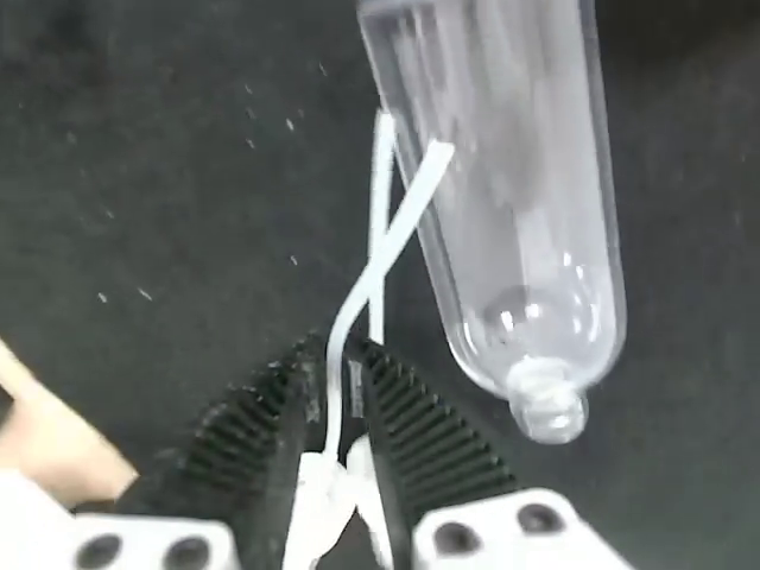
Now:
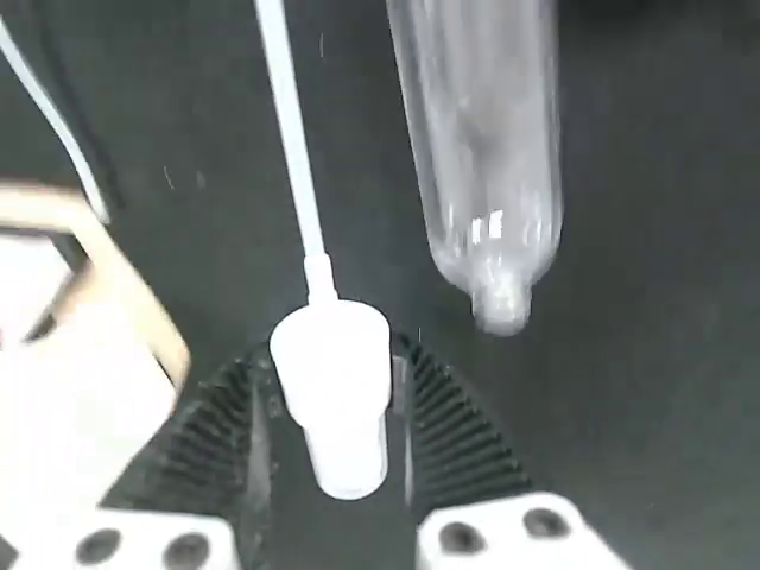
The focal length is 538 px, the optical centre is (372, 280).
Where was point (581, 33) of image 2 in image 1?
[630, 47]
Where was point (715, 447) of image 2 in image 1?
out of view
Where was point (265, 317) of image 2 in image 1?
hidden
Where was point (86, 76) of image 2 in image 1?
out of view
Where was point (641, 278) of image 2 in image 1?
[715, 347]
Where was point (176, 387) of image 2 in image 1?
hidden
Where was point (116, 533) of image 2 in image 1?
on the gripper
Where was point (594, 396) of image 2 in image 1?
[659, 490]
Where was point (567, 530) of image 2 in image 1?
on the gripper
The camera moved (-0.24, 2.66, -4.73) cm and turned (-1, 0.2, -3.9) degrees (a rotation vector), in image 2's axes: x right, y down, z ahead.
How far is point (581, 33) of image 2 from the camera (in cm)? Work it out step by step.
Match in image 1: (630, 47)
Lens distortion: small
Without the rotation = (630, 47) rotated by (1, -0.2, 3.9) degrees = (645, 54)
Shift in x = 645 − 581 = 64 px
Pixels from centre = 645 − 372 = 273 px
Depth = (focal length × move right − pixels from centre × move ahead) ÷ shift = (538 × (-0.24) − 273 × (-4.73)) ÷ 64 = (-129.12 − (-1291.29)) ÷ 64 = 1162.17 ÷ 64 = 18.2 cm
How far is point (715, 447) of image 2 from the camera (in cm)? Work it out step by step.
Match in image 1: out of view, so can't triangulate
Estimated depth ≈ 26.8 cm
